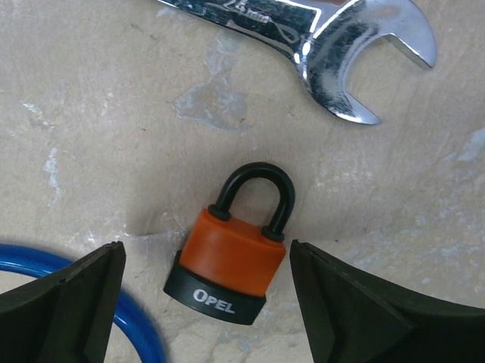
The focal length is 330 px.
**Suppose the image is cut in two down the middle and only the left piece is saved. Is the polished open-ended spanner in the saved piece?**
No.

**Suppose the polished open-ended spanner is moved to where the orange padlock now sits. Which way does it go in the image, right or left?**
Left.

